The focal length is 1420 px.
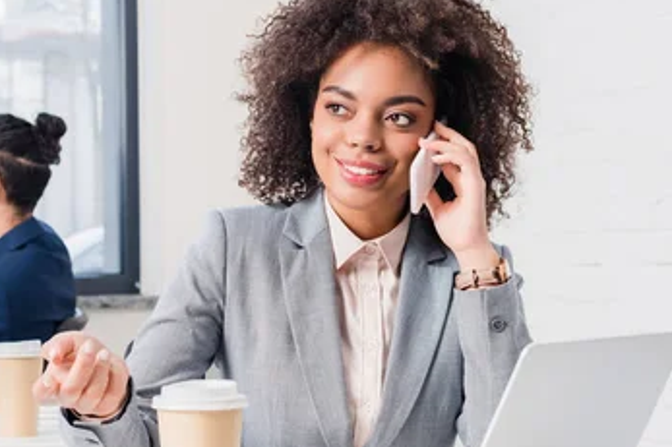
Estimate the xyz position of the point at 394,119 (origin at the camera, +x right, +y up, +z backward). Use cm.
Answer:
(8, 14, -190)

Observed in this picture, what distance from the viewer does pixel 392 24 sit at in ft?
6.35

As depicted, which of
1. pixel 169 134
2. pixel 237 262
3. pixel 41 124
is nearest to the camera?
pixel 237 262

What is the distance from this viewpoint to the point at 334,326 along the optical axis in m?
1.81

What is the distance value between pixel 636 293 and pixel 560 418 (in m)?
1.99

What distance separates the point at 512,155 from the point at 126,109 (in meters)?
2.15

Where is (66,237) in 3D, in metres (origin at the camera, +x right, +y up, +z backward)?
(-0.78, -0.04, -4.11)

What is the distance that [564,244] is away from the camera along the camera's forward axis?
345 cm

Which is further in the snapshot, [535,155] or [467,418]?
[535,155]

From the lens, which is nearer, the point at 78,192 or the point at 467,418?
the point at 467,418

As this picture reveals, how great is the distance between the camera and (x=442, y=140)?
1875 millimetres

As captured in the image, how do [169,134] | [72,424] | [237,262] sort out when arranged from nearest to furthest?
[72,424], [237,262], [169,134]

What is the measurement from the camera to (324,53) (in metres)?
1.96

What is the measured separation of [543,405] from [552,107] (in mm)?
2374

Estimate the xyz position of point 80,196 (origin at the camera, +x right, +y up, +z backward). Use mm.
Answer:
(-747, 79, -4129)

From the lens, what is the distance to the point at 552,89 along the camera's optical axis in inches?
138

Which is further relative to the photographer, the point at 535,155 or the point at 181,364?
the point at 535,155

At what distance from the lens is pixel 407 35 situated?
193cm

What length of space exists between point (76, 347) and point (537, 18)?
2382 millimetres

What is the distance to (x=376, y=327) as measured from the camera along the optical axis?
6.10 ft

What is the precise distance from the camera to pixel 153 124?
4058 mm

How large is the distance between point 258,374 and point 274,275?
0.43ft

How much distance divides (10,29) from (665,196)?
6.42 ft
